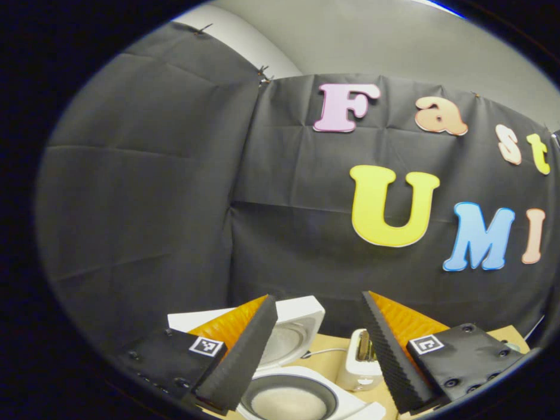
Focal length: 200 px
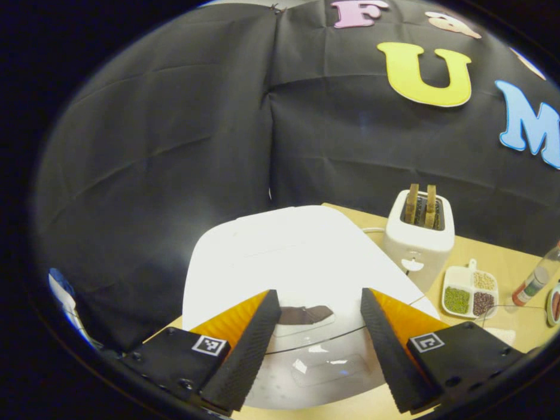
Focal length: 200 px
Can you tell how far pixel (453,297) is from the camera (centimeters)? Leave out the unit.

23.3

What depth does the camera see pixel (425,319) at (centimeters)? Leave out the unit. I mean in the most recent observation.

6.6

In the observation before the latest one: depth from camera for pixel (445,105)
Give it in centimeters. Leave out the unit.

49.5

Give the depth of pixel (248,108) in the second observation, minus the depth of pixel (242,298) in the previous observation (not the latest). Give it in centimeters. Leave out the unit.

-26.2

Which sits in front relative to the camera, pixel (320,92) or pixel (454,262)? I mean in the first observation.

pixel (454,262)

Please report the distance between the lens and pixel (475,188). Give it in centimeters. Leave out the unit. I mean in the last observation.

34.2

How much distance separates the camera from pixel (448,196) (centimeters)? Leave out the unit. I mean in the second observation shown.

42.4

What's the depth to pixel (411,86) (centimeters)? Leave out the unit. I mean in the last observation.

35.9

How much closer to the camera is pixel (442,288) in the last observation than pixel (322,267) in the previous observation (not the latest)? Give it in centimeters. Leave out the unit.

42.6

